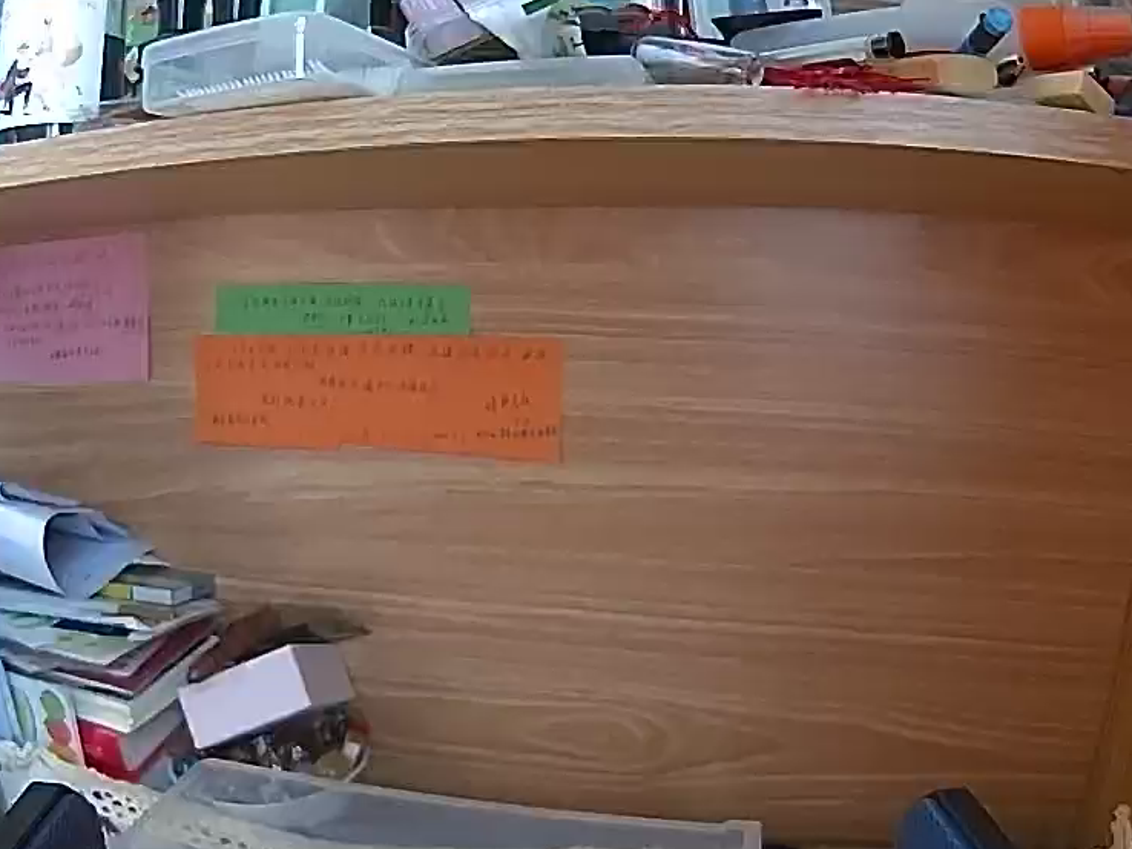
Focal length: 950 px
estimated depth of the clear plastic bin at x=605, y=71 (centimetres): 23
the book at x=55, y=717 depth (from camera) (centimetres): 45
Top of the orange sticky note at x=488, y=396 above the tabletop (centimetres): 24
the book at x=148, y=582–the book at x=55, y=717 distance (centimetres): 10
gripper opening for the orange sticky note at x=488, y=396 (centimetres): 6
